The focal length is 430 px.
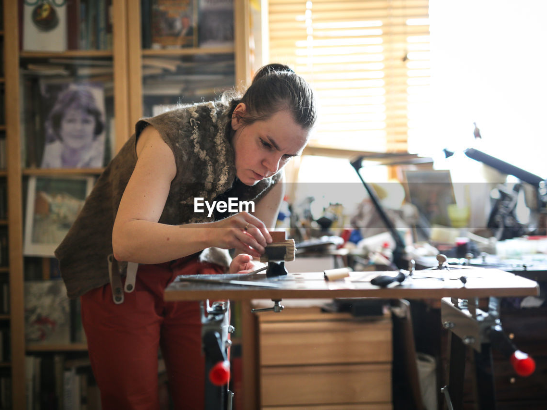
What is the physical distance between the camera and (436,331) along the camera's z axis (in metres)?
1.37

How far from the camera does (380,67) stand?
7.08 ft

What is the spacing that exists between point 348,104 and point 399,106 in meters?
0.26

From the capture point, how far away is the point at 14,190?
1663mm

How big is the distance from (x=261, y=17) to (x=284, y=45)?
0.85ft

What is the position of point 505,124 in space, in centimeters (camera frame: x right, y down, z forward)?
(103, -36, 191)

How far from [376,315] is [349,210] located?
0.74 meters

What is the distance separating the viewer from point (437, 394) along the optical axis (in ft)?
4.70

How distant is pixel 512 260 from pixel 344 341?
1.94 feet

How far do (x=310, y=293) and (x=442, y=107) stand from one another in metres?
1.67

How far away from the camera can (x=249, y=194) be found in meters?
1.13

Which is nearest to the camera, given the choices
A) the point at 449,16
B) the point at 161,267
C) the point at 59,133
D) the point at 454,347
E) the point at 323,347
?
the point at 454,347

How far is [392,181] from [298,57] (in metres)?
0.78

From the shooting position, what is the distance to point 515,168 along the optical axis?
4.37 ft

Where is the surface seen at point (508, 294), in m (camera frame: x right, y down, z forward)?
(0.41, 0.15, 0.74)

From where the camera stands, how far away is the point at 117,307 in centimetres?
103

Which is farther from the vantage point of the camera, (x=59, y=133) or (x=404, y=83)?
(x=404, y=83)

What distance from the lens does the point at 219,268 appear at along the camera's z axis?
120 centimetres

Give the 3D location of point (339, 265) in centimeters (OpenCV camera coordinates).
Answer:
(26, 24, 170)

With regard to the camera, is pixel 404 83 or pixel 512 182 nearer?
pixel 512 182

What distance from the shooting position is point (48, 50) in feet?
5.61

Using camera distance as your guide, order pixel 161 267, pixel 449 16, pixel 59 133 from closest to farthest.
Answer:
pixel 161 267 → pixel 59 133 → pixel 449 16

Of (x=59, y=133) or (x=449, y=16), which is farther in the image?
(x=449, y=16)
